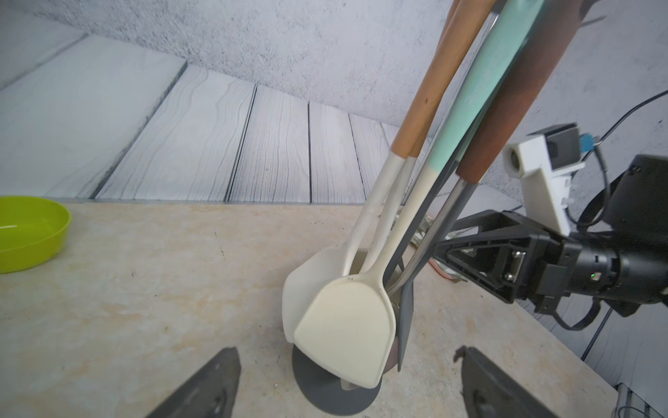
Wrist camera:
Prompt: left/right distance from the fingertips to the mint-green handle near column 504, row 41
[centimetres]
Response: 9.8 centimetres right

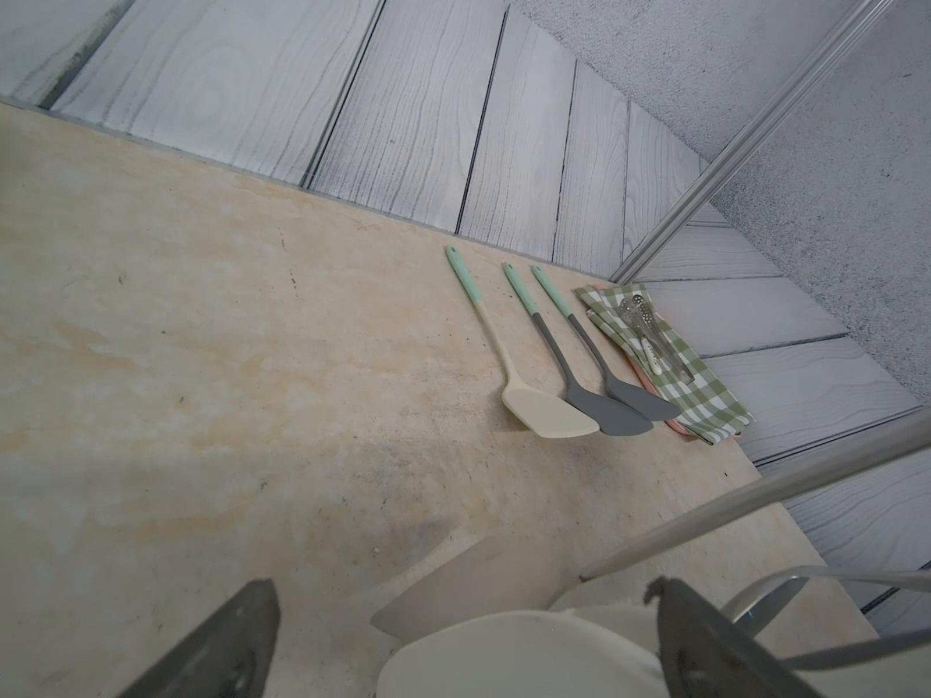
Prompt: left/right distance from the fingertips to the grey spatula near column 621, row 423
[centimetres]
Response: 19.2 centimetres right

